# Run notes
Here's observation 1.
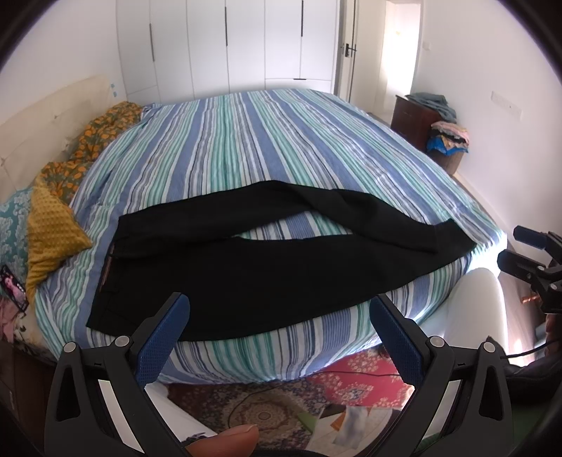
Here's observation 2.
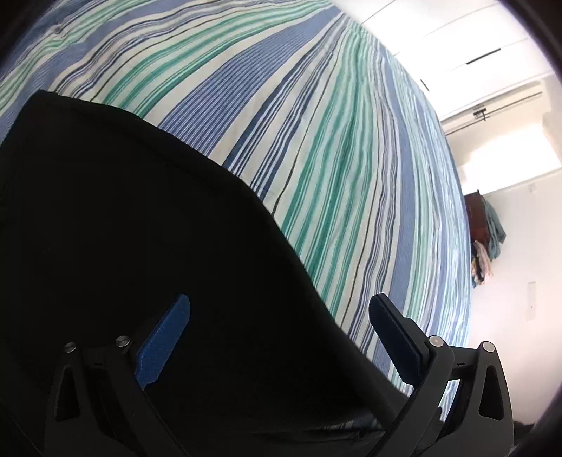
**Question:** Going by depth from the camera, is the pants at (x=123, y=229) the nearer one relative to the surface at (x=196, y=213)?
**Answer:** Yes.

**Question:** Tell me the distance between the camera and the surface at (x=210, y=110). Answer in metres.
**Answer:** 0.15

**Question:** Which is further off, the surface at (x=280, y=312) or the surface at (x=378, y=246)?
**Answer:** surface at (x=378, y=246)

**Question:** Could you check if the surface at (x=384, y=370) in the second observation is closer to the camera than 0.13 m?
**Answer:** No.

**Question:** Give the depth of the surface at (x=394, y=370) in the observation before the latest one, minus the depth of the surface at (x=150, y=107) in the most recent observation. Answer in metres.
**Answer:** 0.46

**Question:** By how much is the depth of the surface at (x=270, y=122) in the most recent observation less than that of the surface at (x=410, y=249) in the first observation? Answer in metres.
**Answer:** 0.21

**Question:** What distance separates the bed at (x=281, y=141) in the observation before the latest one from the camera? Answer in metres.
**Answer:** 0.78

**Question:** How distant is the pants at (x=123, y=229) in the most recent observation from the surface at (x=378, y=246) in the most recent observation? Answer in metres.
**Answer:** 0.25

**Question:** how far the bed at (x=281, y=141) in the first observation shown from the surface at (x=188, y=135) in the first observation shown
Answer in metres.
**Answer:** 0.44

